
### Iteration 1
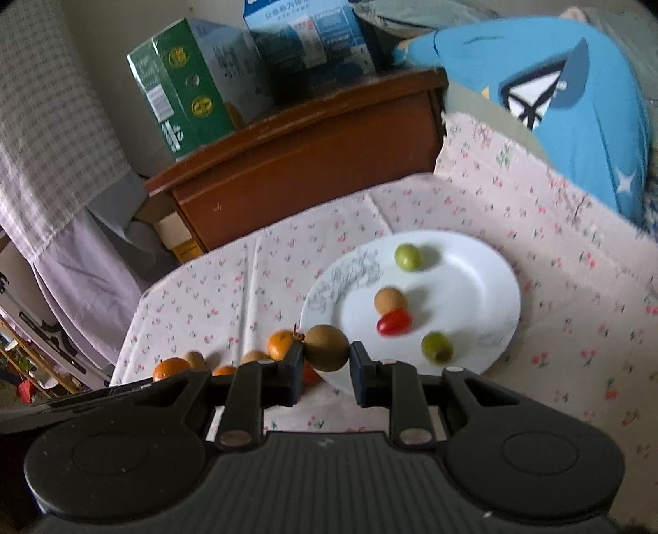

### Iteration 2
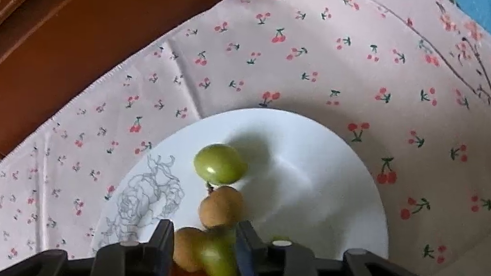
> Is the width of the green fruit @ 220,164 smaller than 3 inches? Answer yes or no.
yes
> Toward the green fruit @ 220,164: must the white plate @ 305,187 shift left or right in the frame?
left
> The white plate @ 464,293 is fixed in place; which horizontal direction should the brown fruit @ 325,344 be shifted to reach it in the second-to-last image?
right
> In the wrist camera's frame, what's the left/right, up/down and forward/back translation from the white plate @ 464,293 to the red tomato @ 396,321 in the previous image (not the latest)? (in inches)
2.7 inches left, 0.9 inches down, 0.5 inches back
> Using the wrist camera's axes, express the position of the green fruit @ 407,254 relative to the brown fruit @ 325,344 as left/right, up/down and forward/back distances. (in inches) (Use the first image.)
3.2 inches right, 2.1 inches up, 6.3 inches forward
